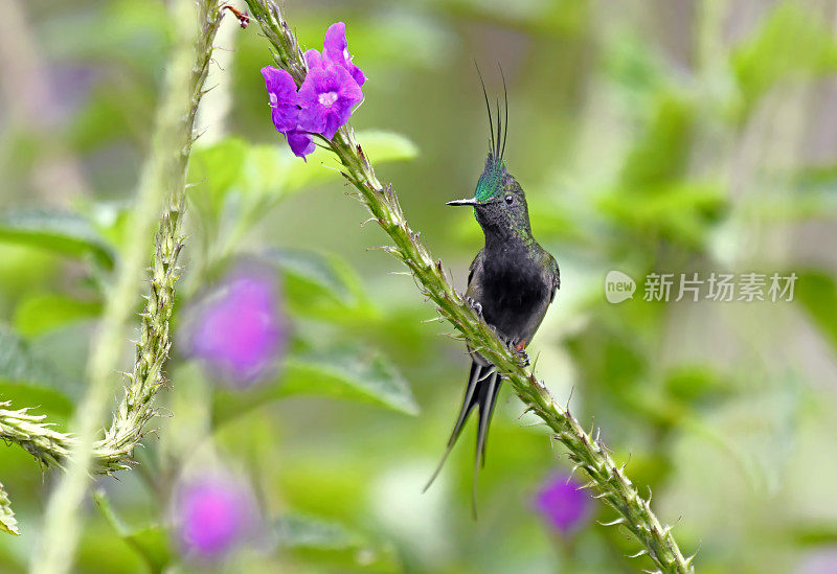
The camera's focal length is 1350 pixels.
Width across the purple flower at (239,327), please. In mm, please. Leave out the unit.
=> 27
Jaw opening for the wire-crested thorntail bird? In mm, please. Leave out the unit.
=> 21
How far away from the viewer does the green leaf at (326,383) sit? In mm, please. Leave out the unit.
=> 368
